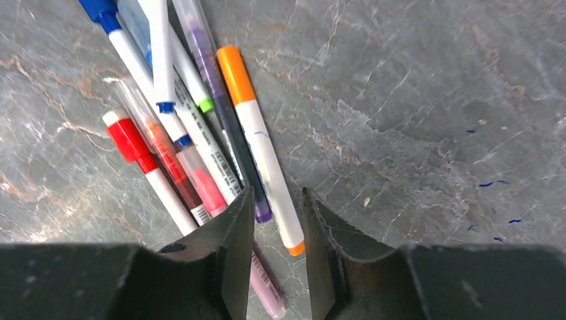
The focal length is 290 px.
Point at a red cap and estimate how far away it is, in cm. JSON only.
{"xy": [123, 131], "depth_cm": 16.2}
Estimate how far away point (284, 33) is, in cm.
15.5
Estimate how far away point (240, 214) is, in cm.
10.3
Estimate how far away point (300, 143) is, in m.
0.17
